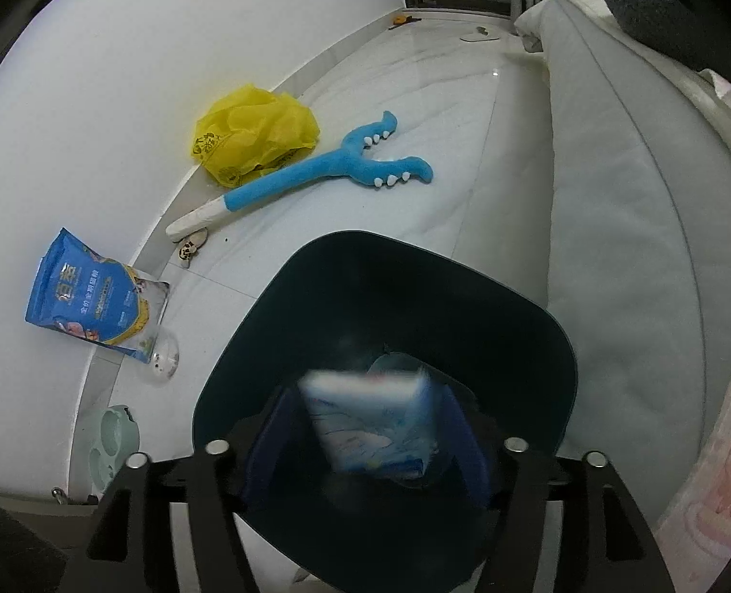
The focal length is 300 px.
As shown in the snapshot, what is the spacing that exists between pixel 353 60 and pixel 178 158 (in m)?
0.873

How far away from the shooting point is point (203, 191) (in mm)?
713

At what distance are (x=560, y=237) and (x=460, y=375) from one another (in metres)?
0.234

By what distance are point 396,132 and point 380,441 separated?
0.761 metres

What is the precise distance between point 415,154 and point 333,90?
0.526 m

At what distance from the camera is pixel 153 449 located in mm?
478

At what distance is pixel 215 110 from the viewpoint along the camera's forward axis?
604 mm

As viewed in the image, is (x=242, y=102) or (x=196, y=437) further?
(x=242, y=102)

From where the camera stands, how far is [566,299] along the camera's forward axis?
0.620 feet

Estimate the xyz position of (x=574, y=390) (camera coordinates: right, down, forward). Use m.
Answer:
(0.120, 0.052, 0.131)

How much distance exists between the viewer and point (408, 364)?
16.78 inches

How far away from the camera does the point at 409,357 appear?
430mm

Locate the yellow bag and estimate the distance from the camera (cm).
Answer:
[252,131], 60.1 cm

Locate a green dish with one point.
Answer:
(113, 443)

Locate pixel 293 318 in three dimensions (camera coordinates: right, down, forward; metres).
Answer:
(-0.060, 0.018, 0.242)

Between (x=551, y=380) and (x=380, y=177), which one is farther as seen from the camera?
(x=380, y=177)

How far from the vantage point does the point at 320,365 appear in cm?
32.7

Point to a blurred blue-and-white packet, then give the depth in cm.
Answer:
(372, 424), 9.8 cm

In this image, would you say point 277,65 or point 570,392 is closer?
point 570,392

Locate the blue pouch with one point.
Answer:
[98, 299]

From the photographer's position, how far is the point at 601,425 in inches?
3.69
